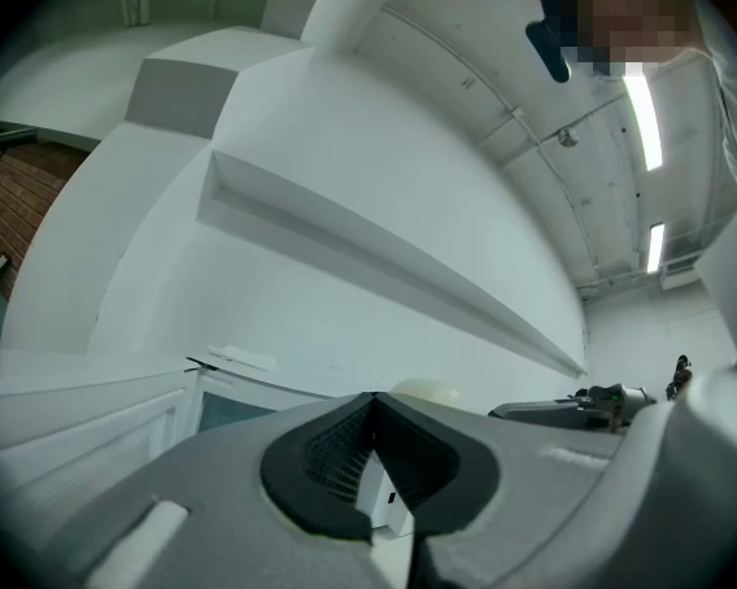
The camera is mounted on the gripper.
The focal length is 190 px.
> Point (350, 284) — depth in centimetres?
About 68.5 centimeters.
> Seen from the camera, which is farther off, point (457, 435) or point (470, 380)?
Point (470, 380).
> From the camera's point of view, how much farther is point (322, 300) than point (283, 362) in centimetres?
About 9.7 centimeters.
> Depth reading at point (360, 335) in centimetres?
About 65.8 centimeters.
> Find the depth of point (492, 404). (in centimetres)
About 91.9 centimeters.
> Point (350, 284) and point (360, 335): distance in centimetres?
About 17.9 centimeters.
